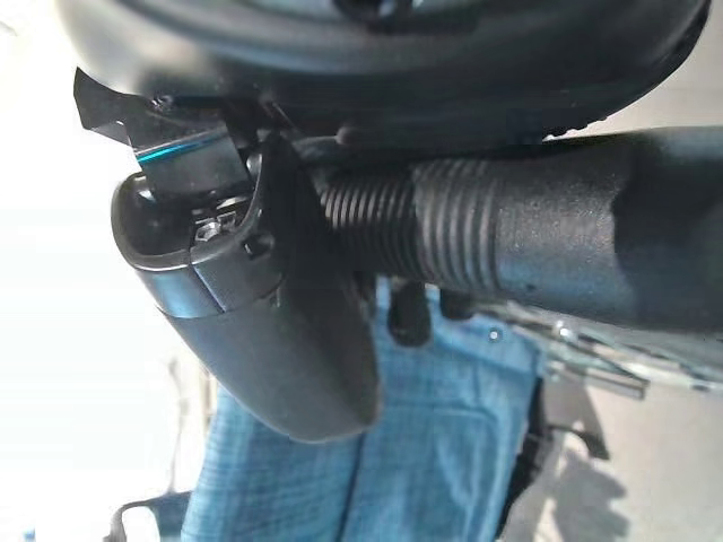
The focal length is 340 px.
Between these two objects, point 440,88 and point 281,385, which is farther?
point 281,385

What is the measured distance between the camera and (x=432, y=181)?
70 millimetres

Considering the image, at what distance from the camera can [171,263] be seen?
61 millimetres

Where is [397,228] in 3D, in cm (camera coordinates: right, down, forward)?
(0.8, -1.2, 7.4)

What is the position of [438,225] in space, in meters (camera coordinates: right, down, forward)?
(0.016, -0.012, 0.070)

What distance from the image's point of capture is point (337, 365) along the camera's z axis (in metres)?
0.083

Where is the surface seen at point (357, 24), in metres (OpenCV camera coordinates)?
(0.000, -0.036, 0.048)

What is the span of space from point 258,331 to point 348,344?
2.3 centimetres

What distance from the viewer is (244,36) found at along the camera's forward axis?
48 millimetres

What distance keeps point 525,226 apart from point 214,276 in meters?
0.058

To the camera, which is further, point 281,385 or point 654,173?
point 281,385

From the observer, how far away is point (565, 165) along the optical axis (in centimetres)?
6.2

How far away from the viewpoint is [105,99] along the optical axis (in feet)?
0.211

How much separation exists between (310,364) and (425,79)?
61 millimetres

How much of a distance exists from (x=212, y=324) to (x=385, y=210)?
0.044 m

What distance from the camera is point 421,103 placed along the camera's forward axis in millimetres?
57

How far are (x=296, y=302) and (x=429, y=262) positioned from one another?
0.030 meters

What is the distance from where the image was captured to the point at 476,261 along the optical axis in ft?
0.224

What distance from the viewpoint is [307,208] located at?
2.84 inches

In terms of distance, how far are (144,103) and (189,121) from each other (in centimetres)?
1.0
